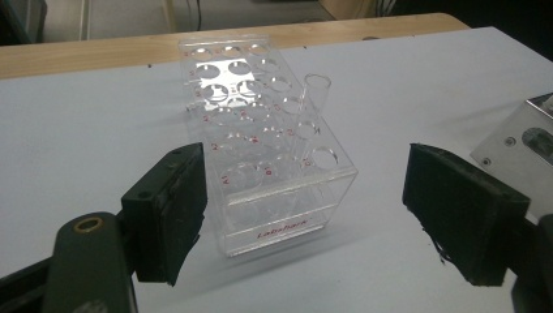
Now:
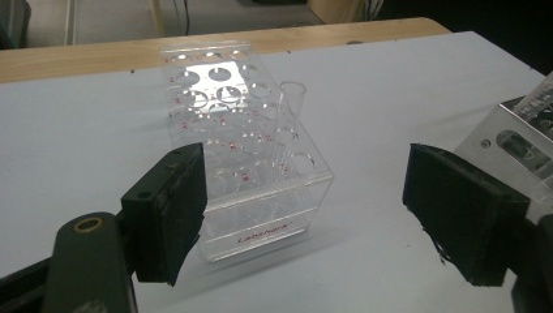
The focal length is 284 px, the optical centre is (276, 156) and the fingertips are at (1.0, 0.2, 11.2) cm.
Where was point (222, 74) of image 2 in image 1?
[241, 68]
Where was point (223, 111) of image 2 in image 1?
[242, 105]
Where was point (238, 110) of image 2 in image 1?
[258, 104]
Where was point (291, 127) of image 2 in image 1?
[313, 121]
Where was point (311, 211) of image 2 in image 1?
[331, 208]
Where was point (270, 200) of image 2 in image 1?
[292, 195]
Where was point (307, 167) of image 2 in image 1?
[329, 162]
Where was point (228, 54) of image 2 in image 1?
[247, 48]
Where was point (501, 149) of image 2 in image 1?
[527, 147]
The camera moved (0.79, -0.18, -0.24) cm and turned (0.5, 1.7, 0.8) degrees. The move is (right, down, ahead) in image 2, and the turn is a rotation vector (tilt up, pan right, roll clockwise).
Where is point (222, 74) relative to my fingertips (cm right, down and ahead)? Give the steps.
Same point in image 1: (241, 68)
Lens distortion: small
With the camera's turn undone = (241, 68) rotated by (-0.5, -1.7, -0.8) degrees = (231, 71)
Parallax in x = 231 - 222 = 9 px, too small to triangulate
Estimated depth ≈ 21.8 cm
Right of the camera = (x - centre x) · depth / focal length = (222 - 276) · 21.8 / 284 = -4.1 cm
Down from the camera = (y - centre y) · depth / focal length = (74 - 156) · 21.8 / 284 = -6.3 cm
Offset = (right, down, depth) - fingertips = (-4.1, -6.3, 21.8) - (1.0, 0.2, 11.2) = (-5.1, -6.5, 10.6) cm
If I closed now, would that point be between the fingertips? no
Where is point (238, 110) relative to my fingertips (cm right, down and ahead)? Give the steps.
Same point in image 1: (258, 104)
Lens distortion: small
With the camera's turn undone = (258, 104) rotated by (-0.5, -1.7, -0.8) degrees = (249, 107)
Parallax in x = 249 - 238 = 11 px
Pixels from centre = 249 - 276 = -27 px
Depth = (focal length · move right - pixels from centre · move ahead) / parallax = (284 · 0.79 - (-27) · (-0.24)) / 11 = (224.36 - 6.48) / 11 = 217.88 / 11 = 19.8 cm
Right of the camera = (x - centre x) · depth / focal length = (238 - 276) · 19.8 / 284 = -2.6 cm
Down from the camera = (y - centre y) · depth / focal length = (110 - 156) · 19.8 / 284 = -3.2 cm
Offset = (right, down, depth) - fingertips = (-2.6, -3.2, 19.8) - (1.0, 0.2, 11.2) = (-3.6, -3.4, 8.6) cm
If I closed now, would that point be between the fingertips? no
